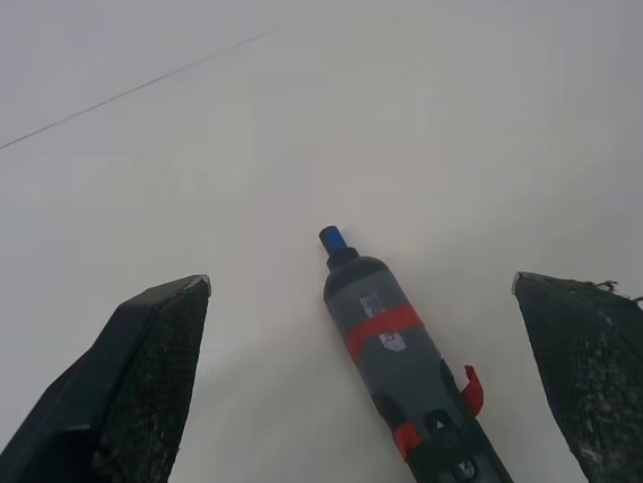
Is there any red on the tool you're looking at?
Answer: Yes, there is red on the tool.
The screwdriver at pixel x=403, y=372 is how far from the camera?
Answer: 16.9 cm
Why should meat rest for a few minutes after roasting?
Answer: Resting lets the juices settle back into the meat, so less runs out when you slice it.
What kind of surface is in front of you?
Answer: A plain white surface
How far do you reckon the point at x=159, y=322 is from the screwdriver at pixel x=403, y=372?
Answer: 11.9 cm
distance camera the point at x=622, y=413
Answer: 6.5 cm
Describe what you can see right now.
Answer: A dark grey, cylindrical tool with red bands and a blue tip lies on a plain, pale background. Two dark gripper fingers with textured inner faces reach in from the left and right. A thin dark line runs across the upper left.
